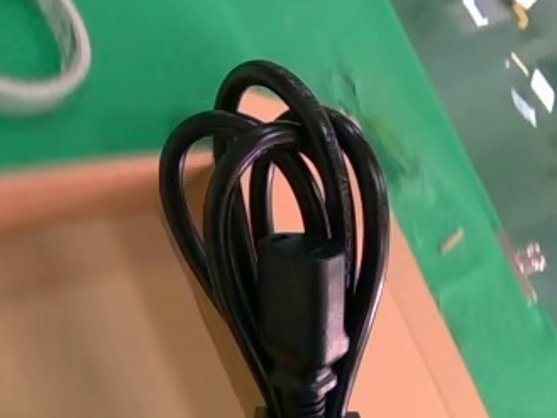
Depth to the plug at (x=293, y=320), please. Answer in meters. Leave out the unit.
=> 0.129
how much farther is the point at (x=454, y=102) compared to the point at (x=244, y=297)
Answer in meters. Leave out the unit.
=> 2.832
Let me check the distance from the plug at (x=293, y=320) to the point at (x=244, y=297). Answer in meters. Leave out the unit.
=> 0.012
